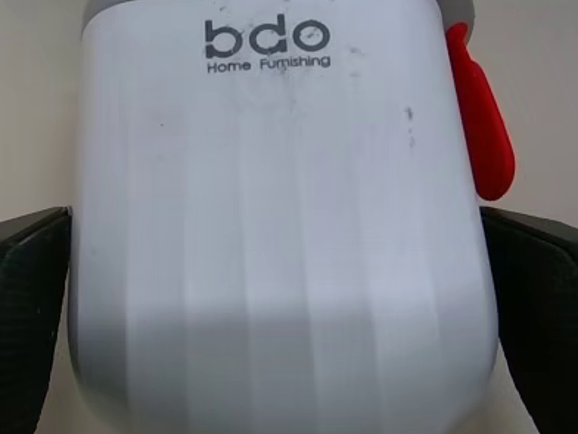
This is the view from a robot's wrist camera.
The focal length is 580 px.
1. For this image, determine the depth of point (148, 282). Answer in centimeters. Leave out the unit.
7.6
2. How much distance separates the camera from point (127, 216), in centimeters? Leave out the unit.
8.0
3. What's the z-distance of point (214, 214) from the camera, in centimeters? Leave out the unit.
7.9
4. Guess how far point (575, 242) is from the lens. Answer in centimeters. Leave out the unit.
8.0
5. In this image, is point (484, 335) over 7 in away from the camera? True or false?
False.
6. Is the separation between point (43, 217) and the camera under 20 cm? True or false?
True.
